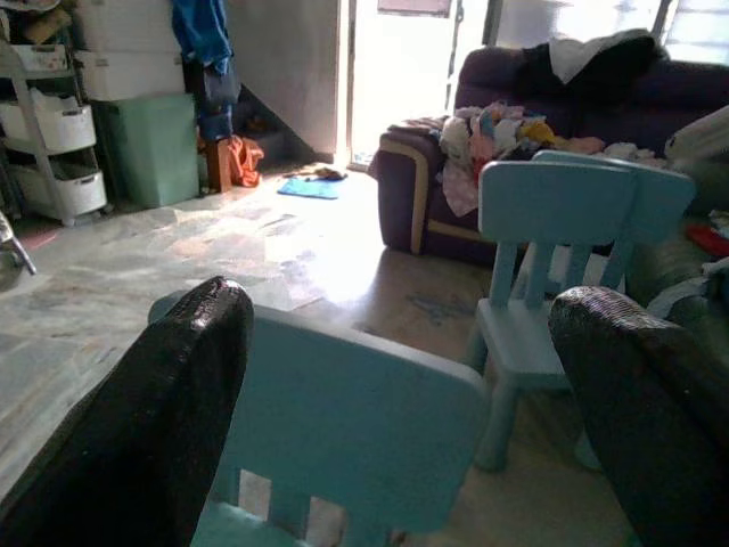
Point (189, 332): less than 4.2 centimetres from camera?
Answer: no
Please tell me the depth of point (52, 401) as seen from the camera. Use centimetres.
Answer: Roughly 119.5 centimetres from the viewpoint.
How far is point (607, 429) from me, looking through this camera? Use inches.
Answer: Close to 3.2 inches.
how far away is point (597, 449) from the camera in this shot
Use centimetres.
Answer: 8.7 centimetres or so.
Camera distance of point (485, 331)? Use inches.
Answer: Close to 42.8 inches.
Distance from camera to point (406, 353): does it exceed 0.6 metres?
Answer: no
